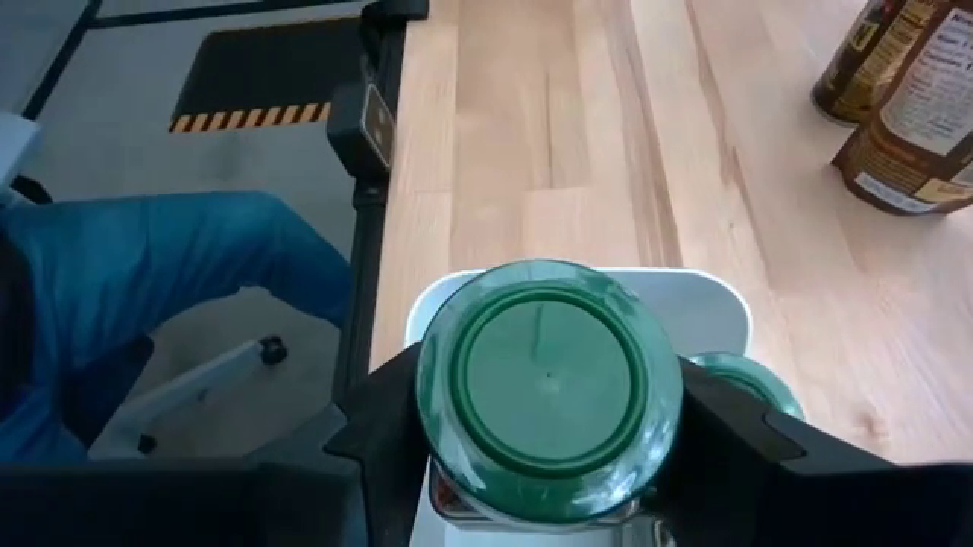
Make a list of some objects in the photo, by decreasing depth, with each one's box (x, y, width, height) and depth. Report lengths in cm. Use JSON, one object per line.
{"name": "black floor mat", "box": [169, 17, 194, 115], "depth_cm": 158.9}
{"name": "office chair", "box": [0, 112, 287, 347], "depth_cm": 64.4}
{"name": "white plastic tray", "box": [404, 267, 347, 280], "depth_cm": 21.0}

